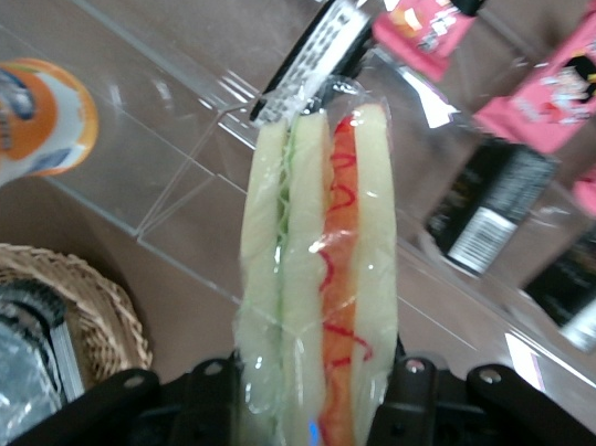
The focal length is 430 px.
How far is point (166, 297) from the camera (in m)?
0.37
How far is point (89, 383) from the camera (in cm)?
31.7
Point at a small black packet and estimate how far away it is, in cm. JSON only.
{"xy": [491, 197], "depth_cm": 22.6}
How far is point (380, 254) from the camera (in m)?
0.12
